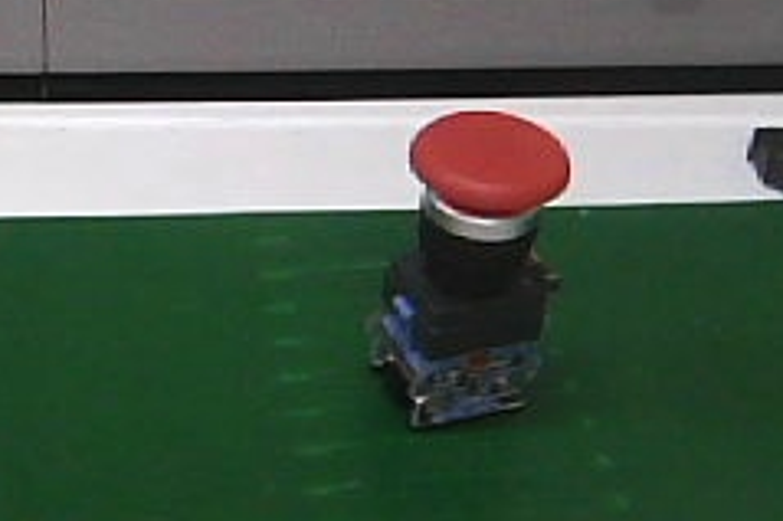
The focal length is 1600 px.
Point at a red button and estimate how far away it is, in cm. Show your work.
Position in the image: (486, 162)
Endpoints: (411, 165), (568, 165)
Span in pixels = 568 − 411 = 157 px
Actual span ≈ 3.7 cm
Distance = focal length × actual span / span in pixels = 1600 × 3.7 / 157 = 37.7 cm
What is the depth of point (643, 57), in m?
0.671
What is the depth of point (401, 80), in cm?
67.4
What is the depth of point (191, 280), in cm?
46.2
